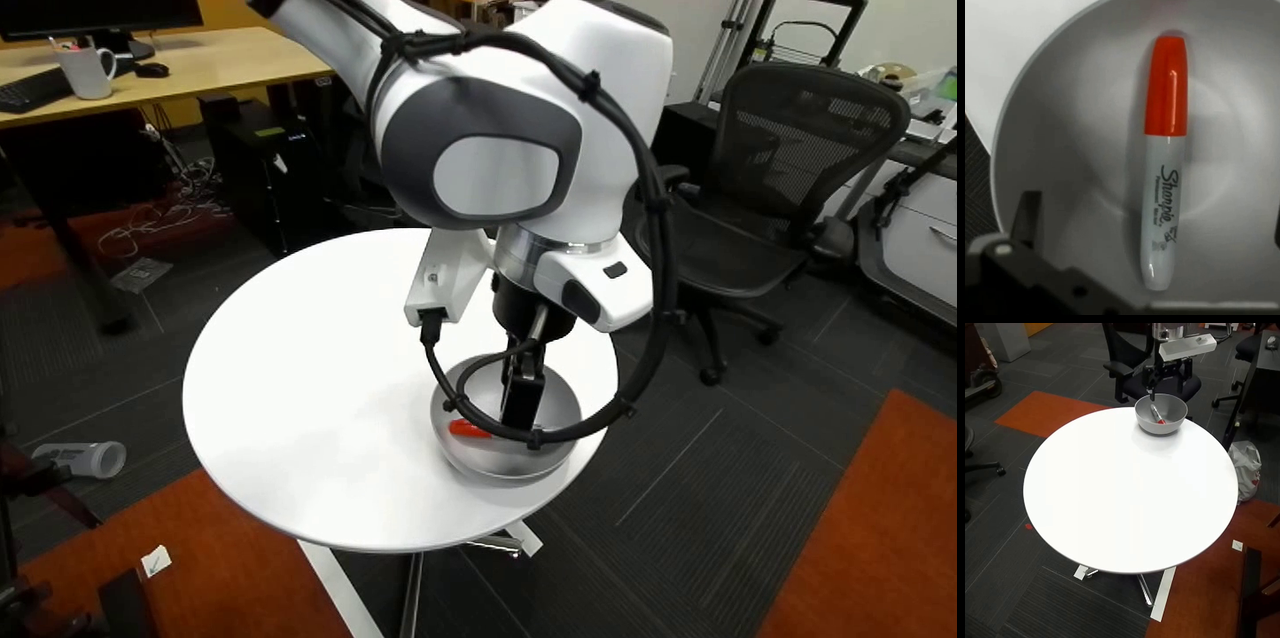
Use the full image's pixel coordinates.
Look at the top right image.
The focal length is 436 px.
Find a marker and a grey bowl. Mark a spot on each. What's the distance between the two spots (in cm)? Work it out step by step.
Marker: pixel (1166, 165), depth ≈ 23.0 cm
Grey bowl: pixel (1267, 94), depth ≈ 23.1 cm
Offset in the image plane ≈ 6.6 cm
Depth offset = 23.1 - 23.0 = 0.1 cm
Total distance = sqrt(offset in the image plane^2 + depth offset^2) = sqrt(6.6^2 + 0.1^2) = 6.6 cm
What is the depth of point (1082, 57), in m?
0.207
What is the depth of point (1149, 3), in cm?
18.5
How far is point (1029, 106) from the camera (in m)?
0.197
